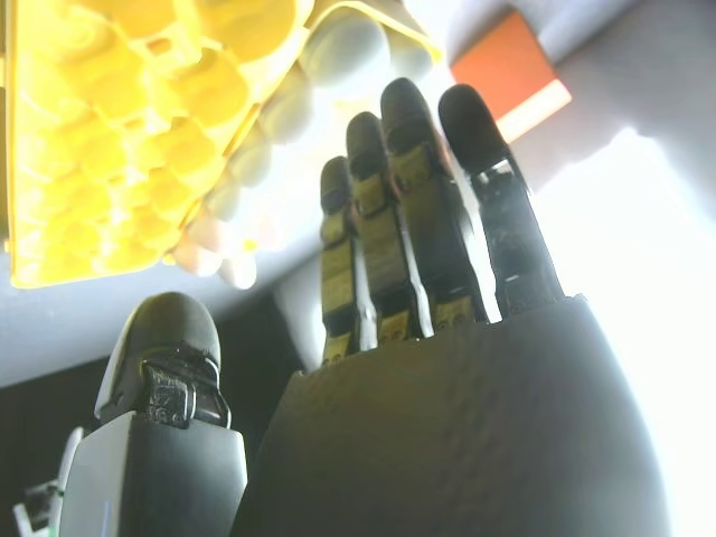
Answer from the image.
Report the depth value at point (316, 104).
195 mm.
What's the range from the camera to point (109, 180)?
188 mm.
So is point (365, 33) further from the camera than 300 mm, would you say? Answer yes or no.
No.
